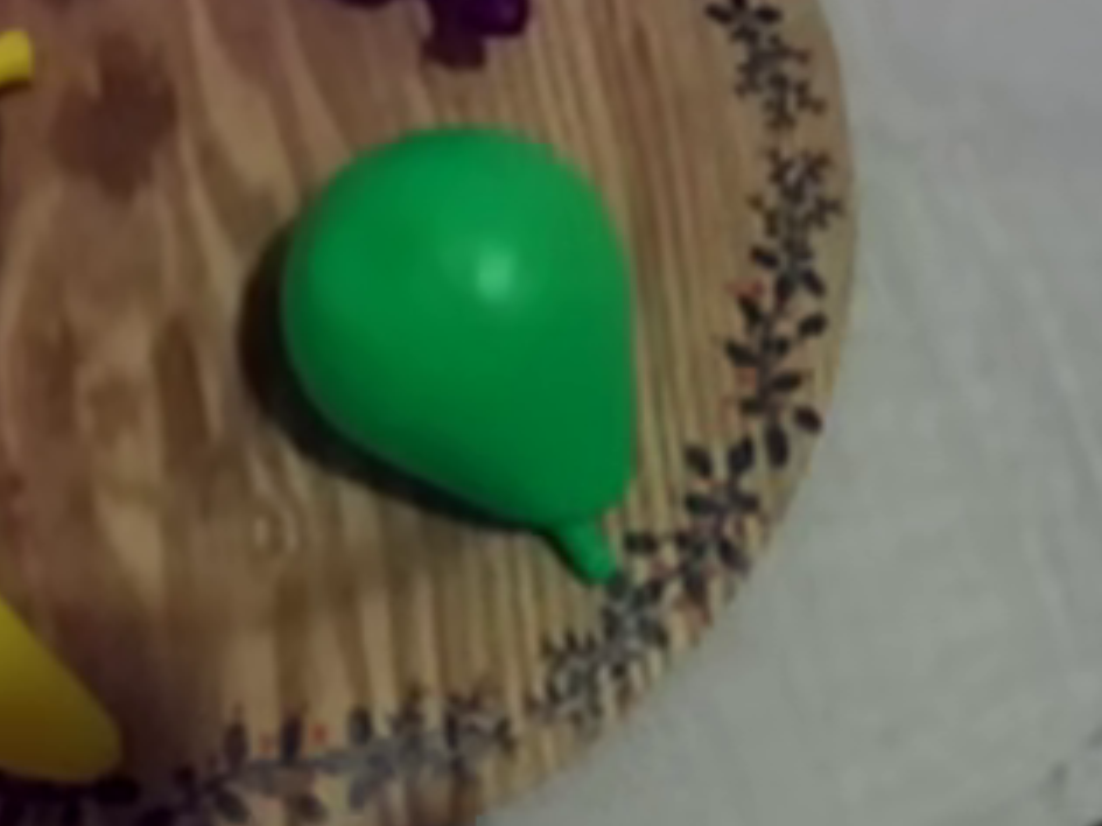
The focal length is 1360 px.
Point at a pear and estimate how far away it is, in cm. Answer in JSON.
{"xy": [463, 316], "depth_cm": 24.0}
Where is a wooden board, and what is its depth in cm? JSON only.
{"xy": [159, 530], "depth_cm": 26.3}
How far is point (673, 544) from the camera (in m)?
0.306
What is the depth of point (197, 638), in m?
0.262
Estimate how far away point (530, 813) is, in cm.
29.8
